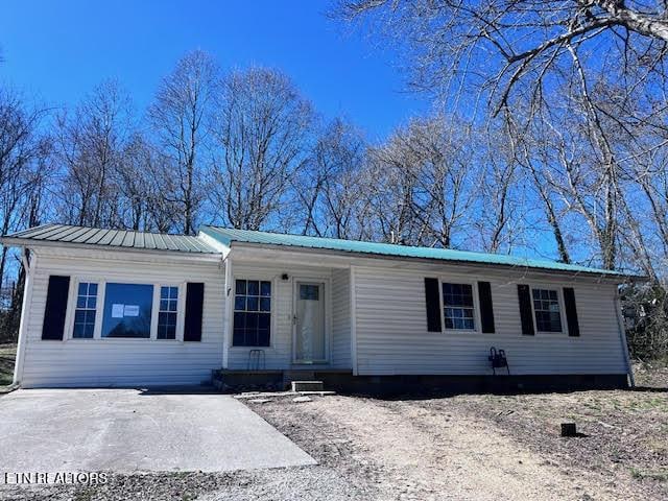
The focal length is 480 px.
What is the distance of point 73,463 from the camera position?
4.05 m

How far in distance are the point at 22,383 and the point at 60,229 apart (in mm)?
3568

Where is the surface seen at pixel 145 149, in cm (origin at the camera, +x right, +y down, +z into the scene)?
(-852, -456, 2186)

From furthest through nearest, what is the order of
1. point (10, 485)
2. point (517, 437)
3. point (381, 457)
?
point (517, 437) > point (381, 457) > point (10, 485)

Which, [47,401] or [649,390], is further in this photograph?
[649,390]

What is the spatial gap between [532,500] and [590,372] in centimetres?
1012

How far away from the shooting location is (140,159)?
21891 mm

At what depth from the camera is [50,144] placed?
66.7ft

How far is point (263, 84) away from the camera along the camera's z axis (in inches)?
923

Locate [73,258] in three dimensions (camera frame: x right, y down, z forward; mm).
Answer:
(-5280, 159, 9797)

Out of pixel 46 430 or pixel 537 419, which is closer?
pixel 46 430

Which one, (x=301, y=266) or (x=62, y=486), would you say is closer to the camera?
(x=62, y=486)

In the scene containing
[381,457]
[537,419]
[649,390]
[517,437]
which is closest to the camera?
[381,457]

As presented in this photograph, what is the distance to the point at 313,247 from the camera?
32.0ft

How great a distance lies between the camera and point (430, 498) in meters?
3.62

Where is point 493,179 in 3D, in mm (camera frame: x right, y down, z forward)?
(2094, -940, 6355)

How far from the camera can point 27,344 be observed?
30.6 ft

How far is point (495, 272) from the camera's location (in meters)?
11.8

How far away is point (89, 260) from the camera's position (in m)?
9.90

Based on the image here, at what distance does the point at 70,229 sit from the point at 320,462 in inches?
379

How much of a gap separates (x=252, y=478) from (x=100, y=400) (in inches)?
186

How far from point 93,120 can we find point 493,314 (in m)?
18.8

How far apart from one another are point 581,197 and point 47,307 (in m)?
9.49
